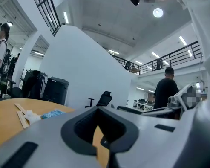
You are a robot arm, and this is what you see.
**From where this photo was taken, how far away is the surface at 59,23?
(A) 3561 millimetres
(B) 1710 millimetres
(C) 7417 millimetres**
B

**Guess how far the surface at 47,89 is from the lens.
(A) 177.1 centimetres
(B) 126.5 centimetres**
B

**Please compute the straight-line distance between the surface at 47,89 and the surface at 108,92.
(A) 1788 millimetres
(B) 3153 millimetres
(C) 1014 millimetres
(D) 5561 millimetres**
A

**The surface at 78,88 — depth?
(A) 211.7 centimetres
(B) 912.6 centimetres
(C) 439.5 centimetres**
A

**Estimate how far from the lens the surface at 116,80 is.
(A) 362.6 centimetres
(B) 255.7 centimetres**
B

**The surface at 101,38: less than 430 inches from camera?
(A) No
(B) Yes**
B

